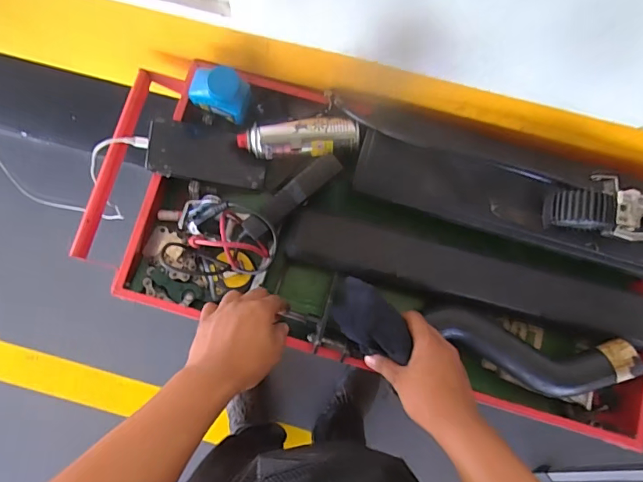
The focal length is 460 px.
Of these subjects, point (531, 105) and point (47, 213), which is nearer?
point (531, 105)

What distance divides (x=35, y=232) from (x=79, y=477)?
1.235 meters

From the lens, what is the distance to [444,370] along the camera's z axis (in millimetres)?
493

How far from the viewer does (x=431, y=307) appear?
67.5cm

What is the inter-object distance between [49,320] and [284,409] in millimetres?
784

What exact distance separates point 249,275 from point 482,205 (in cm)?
31.7

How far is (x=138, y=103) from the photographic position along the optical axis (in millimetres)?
638

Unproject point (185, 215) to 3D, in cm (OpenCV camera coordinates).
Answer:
(-18.4, -3.4, 60.4)

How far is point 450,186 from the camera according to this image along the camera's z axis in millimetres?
609

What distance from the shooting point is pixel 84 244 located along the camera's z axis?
0.597m

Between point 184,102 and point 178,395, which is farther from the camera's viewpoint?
point 184,102

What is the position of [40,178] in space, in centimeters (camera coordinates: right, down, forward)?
(-84.3, -18.7, 131.2)

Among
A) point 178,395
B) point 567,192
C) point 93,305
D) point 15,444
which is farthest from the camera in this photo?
point 15,444

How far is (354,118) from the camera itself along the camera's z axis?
0.618 meters

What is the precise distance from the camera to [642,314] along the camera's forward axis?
2.070 feet

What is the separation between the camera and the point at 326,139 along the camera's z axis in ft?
2.017

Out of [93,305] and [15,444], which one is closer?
[93,305]

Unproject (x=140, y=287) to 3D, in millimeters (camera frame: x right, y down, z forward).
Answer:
(-250, 64, 612)

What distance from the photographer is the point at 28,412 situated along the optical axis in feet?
5.135

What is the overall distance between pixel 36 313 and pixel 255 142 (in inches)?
44.45

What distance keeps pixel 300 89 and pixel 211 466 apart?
54.4 centimetres

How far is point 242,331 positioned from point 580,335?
1.644ft

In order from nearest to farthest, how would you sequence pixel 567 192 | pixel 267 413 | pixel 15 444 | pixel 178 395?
pixel 178 395 → pixel 567 192 → pixel 267 413 → pixel 15 444
